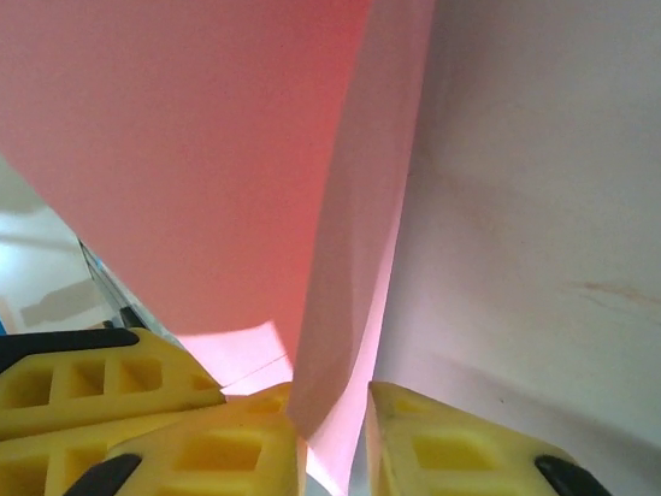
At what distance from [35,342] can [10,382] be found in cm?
1.2

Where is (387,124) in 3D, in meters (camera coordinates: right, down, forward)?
(0.010, -0.022, 0.085)

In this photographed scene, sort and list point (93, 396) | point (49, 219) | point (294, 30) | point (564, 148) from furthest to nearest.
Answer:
point (49, 219) → point (93, 396) → point (294, 30) → point (564, 148)

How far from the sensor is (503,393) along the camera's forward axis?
100 mm

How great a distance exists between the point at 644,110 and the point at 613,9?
1.4 cm

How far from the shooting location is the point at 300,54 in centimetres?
9.5

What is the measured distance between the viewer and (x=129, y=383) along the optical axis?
0.120m

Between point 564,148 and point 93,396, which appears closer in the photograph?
point 564,148

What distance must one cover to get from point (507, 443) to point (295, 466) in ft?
0.101

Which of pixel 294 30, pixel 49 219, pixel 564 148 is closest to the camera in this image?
pixel 564 148

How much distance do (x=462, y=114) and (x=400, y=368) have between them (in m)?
0.073

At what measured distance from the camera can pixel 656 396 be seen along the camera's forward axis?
0.242 ft

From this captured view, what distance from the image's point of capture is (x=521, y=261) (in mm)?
84

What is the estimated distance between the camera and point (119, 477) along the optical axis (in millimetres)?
60

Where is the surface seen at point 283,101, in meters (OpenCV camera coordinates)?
(-0.010, -0.032, 0.103)

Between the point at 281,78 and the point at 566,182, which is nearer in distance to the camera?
the point at 566,182

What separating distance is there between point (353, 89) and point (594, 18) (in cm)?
3.8

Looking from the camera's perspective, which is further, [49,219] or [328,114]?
[49,219]

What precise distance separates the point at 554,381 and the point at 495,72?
0.057 m

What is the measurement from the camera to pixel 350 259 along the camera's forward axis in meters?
0.092

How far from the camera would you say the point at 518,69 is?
7.2cm

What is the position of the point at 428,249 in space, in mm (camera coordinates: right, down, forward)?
(21, 0, 103)

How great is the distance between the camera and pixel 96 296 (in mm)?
704
